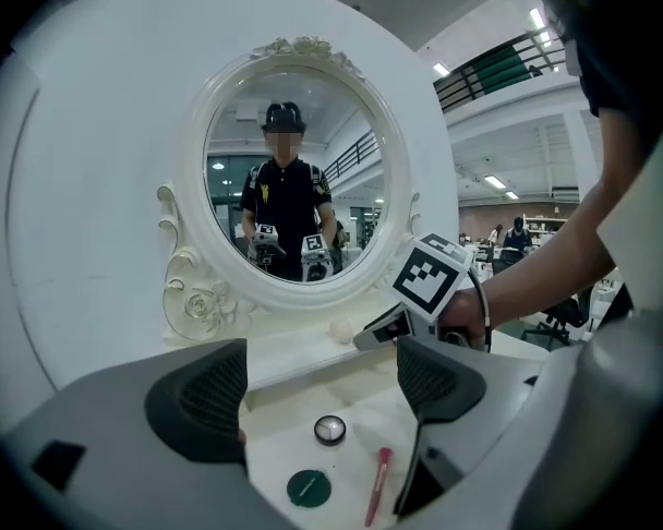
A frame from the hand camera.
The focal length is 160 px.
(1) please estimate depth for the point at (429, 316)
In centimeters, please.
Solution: I'd estimate 15 cm.
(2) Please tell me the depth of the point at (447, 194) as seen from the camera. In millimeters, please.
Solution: Around 588 mm.
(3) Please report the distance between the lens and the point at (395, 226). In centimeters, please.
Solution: Somewhere near 42 cm.
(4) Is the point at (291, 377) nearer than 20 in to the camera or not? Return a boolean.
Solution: true
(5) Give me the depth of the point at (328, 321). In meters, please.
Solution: I'd estimate 0.39 m.
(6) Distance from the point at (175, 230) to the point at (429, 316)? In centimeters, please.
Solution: My estimate is 40 cm.
